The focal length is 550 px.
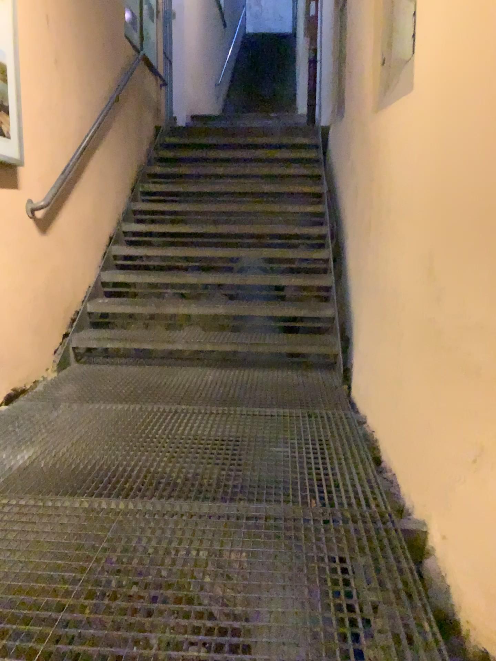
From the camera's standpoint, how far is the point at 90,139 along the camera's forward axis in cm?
375

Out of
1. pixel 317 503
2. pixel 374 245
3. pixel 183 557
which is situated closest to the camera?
pixel 183 557

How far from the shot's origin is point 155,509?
5.40 ft

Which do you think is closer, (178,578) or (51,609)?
(51,609)

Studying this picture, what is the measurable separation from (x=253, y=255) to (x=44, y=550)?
9.22 ft

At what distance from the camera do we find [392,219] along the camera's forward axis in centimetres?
246

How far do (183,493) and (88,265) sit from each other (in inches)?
92.0

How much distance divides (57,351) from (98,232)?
1053 mm

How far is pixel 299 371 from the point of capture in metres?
3.10

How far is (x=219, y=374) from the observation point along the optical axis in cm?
301

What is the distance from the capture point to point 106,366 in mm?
3121

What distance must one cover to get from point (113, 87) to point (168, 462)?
3.48 metres

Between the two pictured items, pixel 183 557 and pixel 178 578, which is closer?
pixel 178 578

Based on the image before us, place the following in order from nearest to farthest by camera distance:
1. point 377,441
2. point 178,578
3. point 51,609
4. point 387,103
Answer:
point 51,609, point 178,578, point 377,441, point 387,103

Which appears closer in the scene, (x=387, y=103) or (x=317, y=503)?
(x=317, y=503)

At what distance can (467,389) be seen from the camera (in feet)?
4.52

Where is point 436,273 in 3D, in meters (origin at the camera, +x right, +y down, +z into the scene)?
(0.57, -0.15, 1.66)

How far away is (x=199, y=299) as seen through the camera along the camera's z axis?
3662 millimetres

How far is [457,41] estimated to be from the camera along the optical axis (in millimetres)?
1445

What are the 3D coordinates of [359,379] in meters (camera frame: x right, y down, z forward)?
(0.59, 0.30, 2.91)

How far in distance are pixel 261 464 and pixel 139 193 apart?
340 centimetres

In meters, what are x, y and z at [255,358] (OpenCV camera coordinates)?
(0.05, 0.21, 3.28)

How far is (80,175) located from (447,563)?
10.1ft
